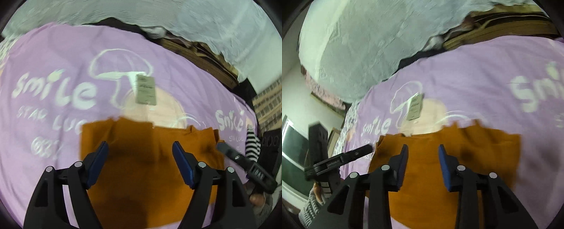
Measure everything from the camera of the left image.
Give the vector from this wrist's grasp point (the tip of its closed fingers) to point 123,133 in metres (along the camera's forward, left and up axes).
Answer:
(0.034, 0.025, 0.007)

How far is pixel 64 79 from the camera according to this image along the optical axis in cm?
18.5

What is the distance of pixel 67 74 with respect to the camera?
19.2 cm

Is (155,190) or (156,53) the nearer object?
(155,190)

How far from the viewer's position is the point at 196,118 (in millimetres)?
270

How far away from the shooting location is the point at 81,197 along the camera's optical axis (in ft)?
0.137

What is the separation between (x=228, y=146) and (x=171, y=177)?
0.116 metres

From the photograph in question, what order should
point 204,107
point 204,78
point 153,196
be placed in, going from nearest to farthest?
point 153,196 < point 204,107 < point 204,78

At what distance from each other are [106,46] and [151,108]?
0.738ft

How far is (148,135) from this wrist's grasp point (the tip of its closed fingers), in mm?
53

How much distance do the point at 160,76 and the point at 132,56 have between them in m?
0.102

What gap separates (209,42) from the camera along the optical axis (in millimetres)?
356

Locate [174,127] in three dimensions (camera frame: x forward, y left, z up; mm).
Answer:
(234, -77, -27)

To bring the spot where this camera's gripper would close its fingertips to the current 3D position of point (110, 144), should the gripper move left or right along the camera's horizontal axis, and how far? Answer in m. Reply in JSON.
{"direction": "left", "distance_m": 0.043}

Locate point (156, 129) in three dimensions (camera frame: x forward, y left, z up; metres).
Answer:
(0.205, -0.031, -0.027)

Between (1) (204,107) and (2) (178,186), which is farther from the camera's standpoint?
(1) (204,107)

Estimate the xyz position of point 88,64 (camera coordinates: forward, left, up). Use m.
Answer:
(0.224, 0.128, 0.126)

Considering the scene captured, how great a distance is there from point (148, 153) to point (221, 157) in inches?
8.72

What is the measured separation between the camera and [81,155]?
135 millimetres

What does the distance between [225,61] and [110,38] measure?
0.633 m

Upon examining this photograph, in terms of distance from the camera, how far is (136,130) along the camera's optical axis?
0.177 meters

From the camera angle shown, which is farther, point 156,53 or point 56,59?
point 156,53

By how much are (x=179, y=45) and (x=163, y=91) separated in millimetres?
371

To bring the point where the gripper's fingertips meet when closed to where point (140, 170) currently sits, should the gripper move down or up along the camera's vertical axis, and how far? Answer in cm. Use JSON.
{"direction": "down", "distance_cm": 5.2}

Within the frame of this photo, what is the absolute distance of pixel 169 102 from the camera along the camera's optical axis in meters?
0.260

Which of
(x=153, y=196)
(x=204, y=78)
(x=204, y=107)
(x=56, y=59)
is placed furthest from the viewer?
(x=204, y=78)

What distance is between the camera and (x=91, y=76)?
220 millimetres
